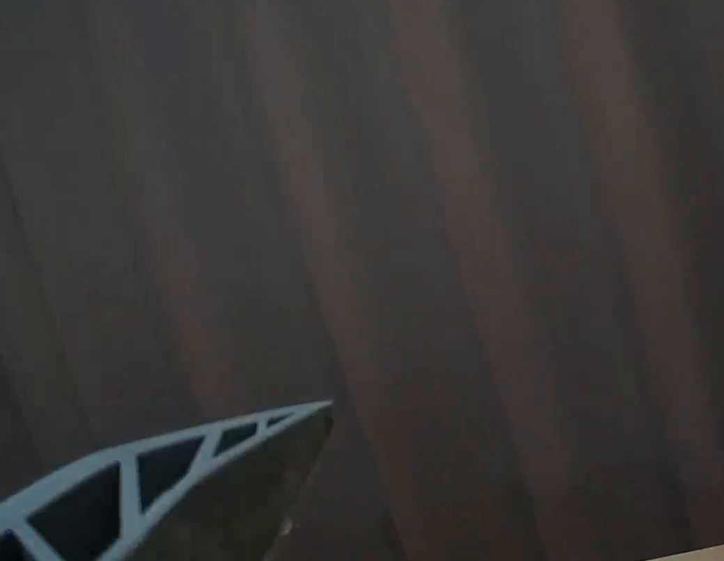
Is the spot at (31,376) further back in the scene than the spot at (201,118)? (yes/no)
Yes.
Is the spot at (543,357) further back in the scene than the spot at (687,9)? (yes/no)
Yes.
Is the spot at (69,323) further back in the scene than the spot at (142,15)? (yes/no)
Yes.
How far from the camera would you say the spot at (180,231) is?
The photo places the spot at (180,231) at a depth of 111.2 cm.
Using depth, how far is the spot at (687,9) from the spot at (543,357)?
The real-world distance between the spot at (687,9) and the spot at (543,357) is approximately 52.8 cm.
